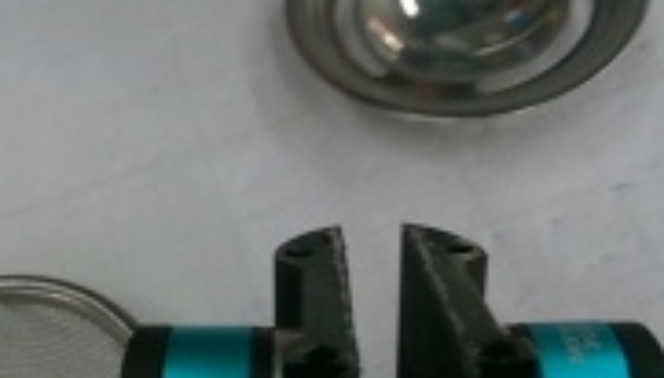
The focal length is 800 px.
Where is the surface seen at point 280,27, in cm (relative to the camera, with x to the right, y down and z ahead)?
(-1.2, -3.7, 19.0)

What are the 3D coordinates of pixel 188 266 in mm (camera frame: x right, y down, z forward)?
(-29, 15, 156)

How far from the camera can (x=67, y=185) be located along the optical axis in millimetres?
171

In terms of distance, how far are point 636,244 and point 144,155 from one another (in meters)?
0.101

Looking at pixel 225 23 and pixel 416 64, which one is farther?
pixel 225 23

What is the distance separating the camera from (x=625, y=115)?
167 millimetres

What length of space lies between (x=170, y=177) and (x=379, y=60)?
0.050 meters

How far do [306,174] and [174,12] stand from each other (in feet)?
0.198

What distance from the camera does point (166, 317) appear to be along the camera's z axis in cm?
15.0

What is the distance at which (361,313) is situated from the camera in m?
0.145

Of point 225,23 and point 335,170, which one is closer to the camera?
point 335,170

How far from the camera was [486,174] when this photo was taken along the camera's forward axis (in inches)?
6.37

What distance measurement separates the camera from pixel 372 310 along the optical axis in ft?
0.479

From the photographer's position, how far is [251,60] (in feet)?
0.609

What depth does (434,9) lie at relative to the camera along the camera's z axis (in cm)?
17.0

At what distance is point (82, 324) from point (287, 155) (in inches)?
2.15

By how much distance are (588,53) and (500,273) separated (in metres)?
0.046

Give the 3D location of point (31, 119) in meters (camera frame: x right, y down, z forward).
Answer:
(-0.070, -0.016, 0.183)

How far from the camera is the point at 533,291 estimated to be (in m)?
0.146

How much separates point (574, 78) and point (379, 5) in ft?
0.148

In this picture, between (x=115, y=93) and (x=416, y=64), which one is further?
(x=115, y=93)
